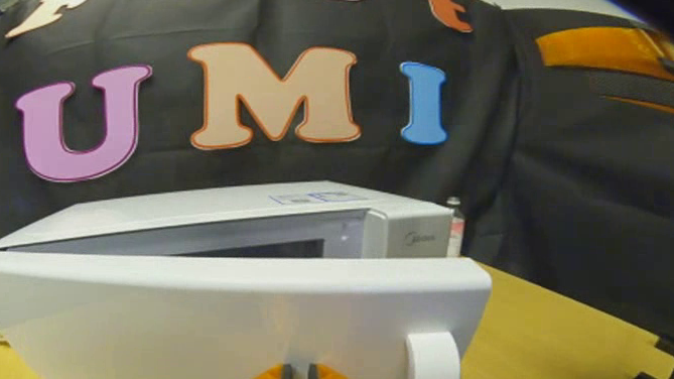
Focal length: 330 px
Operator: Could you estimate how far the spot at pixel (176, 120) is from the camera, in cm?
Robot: Roughly 56.3 centimetres.
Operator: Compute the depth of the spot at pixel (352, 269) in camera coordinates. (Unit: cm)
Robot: It's 13.9 centimetres away.
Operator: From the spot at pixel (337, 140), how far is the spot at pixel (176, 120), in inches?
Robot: Roughly 13.5 inches.
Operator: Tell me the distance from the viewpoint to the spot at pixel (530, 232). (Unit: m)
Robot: Close to 0.838 metres.
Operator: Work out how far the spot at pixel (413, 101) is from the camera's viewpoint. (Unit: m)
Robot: Maybe 0.784 metres.
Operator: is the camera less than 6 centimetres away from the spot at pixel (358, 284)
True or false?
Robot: false
